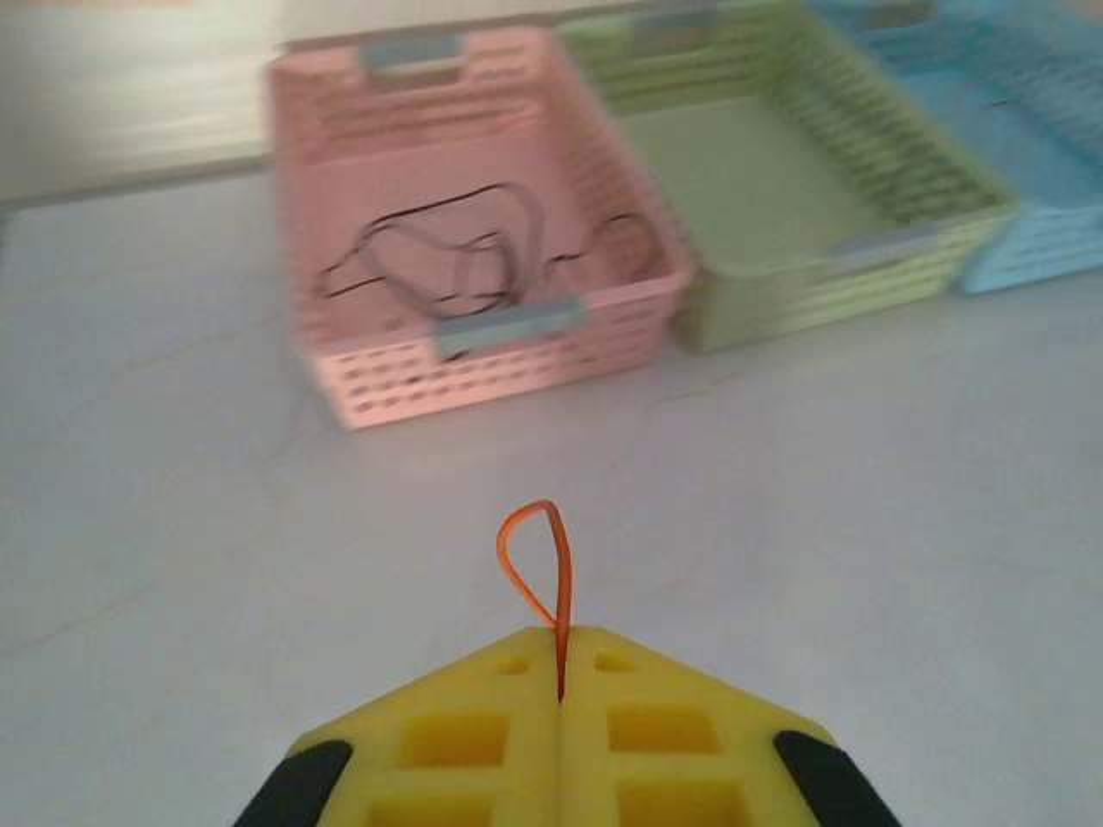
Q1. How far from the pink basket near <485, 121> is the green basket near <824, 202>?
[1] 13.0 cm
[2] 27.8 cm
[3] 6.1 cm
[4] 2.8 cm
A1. 2

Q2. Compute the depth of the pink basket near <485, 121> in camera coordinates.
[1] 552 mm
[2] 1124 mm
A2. 1

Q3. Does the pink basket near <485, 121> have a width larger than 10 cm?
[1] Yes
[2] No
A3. 1

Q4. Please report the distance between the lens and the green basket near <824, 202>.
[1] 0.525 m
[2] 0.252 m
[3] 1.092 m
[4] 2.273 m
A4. 1

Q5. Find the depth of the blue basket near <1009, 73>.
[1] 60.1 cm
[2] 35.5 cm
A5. 1

